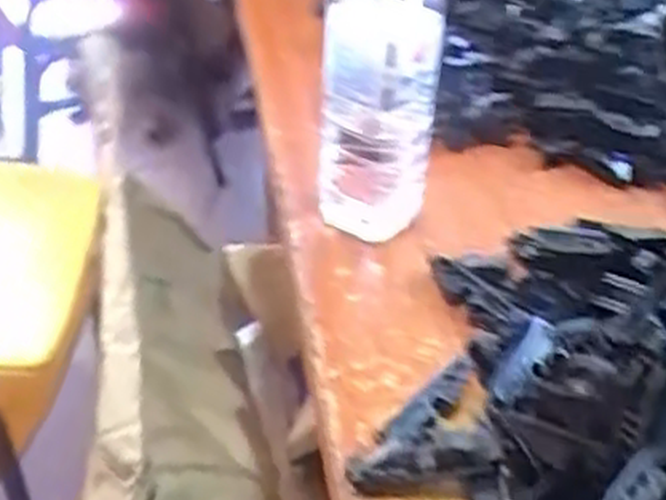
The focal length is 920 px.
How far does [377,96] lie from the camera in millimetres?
548

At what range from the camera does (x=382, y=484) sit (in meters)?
0.452

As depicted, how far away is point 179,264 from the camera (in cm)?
132.7

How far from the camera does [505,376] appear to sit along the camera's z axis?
47.1 centimetres

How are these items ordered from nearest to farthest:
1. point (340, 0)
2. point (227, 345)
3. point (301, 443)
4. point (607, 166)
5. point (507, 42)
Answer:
point (340, 0), point (607, 166), point (507, 42), point (301, 443), point (227, 345)

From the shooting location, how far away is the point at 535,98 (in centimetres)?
74.3

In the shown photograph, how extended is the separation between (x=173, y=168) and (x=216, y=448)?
877 mm

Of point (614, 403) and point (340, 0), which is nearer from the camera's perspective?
point (614, 403)

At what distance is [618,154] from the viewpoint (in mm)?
697

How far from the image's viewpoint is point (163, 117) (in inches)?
69.89

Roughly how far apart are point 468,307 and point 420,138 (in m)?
0.124

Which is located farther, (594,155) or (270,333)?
(270,333)

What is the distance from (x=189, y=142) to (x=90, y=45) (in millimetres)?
538

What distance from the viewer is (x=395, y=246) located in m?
0.618

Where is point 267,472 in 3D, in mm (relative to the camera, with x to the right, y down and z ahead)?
(-69, 235, 989)

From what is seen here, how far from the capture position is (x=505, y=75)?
76.5cm

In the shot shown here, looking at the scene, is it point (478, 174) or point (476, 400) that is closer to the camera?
point (476, 400)

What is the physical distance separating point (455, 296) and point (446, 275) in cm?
1.6

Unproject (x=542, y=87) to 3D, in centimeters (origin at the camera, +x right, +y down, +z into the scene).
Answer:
(17.1, -13.3, 74.0)

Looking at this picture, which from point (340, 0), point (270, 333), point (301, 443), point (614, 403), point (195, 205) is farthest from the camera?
point (195, 205)

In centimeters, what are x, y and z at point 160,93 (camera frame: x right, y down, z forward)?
(-32.8, -29.8, 176.0)

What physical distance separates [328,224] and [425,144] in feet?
0.290

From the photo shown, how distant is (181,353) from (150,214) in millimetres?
311
